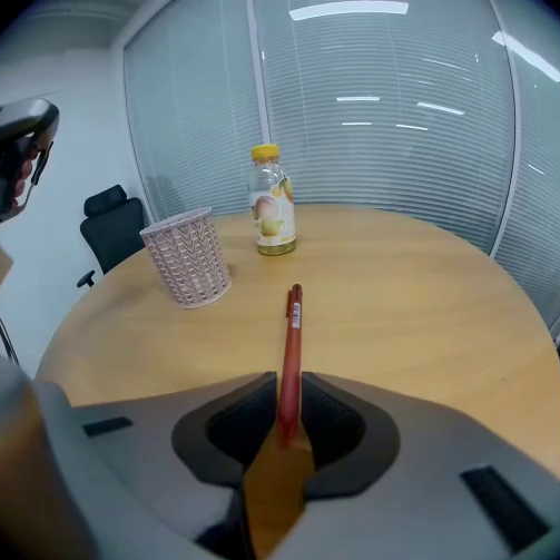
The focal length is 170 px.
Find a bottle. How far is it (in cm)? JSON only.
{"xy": [268, 185], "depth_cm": 22.1}
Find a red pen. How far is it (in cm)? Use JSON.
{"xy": [288, 409], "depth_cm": 9.6}
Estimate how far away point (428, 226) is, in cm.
38.1
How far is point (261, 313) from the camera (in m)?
0.176
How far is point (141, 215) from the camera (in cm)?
102.6
